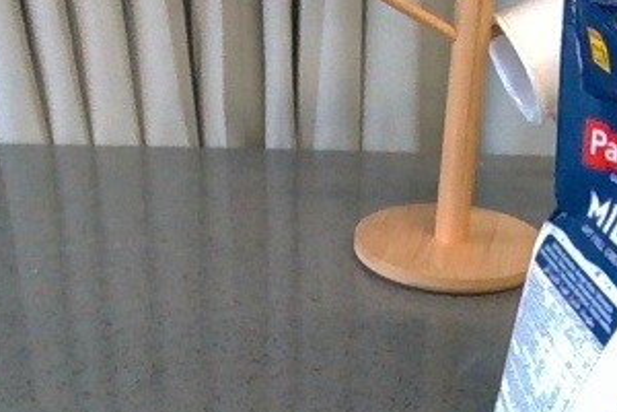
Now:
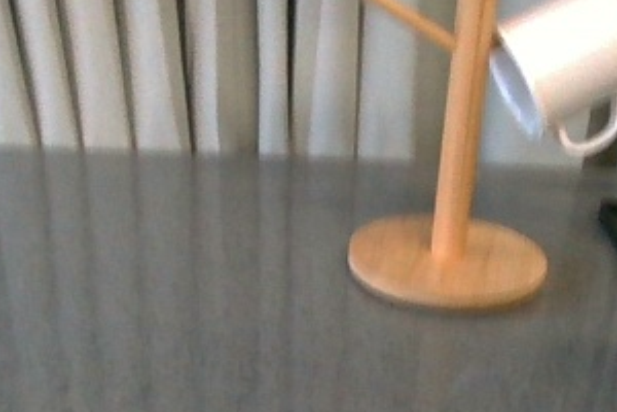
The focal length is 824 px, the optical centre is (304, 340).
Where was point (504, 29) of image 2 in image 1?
[503, 19]
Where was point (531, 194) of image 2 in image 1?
[534, 183]
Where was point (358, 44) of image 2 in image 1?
[362, 37]
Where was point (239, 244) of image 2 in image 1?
[247, 233]
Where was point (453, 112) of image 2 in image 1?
[454, 100]
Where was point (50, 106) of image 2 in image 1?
[60, 102]
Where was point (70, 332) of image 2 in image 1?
[85, 319]
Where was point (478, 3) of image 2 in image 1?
out of view
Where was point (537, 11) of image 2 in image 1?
out of view
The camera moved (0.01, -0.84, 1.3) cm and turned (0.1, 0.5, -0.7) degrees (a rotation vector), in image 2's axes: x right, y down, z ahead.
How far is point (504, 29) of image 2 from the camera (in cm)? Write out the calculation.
In image 1: (503, 19)
Lens distortion: small
With the camera's turn undone = (503, 19) rotated by (-0.1, -0.5, 0.7) degrees = (499, 24)
Parallax in x = 499 - 504 = -5 px, too small to triangulate
Depth by eye: about 44.8 cm
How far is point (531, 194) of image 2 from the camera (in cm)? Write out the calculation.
In image 1: (534, 183)
Lens distortion: small
With the camera's turn undone = (534, 183) rotated by (-0.1, -0.5, 0.7) degrees = (528, 188)
Parallax in y = 188 - 194 = -6 px, too small to triangulate
Depth by eye: about 68.0 cm
